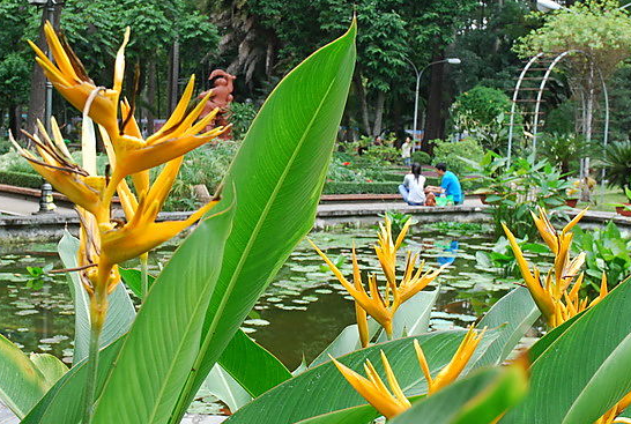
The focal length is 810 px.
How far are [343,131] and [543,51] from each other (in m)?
13.6

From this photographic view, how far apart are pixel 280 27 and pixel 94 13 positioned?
7.98m

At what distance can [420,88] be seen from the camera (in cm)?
3403

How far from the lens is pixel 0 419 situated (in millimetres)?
3163

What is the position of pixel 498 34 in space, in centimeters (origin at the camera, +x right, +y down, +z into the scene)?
(756, -737, 3416)

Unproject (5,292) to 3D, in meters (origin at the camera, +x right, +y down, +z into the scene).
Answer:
(-2.50, 0.65, 6.43)

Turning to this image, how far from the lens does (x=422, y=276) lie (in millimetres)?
1291

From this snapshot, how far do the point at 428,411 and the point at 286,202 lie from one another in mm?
557

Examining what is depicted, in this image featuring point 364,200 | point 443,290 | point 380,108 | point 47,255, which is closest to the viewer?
point 443,290

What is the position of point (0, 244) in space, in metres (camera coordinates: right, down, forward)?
(-3.61, 0.37, 9.11)

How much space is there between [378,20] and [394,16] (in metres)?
0.55

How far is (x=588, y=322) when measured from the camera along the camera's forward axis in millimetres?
1004

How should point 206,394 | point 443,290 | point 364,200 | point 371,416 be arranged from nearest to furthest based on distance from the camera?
point 371,416
point 206,394
point 443,290
point 364,200

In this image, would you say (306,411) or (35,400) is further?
(35,400)

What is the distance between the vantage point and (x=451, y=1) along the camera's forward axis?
28686mm

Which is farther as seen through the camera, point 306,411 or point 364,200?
point 364,200

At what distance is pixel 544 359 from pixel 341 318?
5.11 meters

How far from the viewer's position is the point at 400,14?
94.3 ft

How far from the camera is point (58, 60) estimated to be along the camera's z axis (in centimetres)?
72

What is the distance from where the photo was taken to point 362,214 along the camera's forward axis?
12.5m

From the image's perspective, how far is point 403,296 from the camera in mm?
1218

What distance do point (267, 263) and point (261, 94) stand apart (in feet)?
103

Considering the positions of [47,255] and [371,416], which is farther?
[47,255]
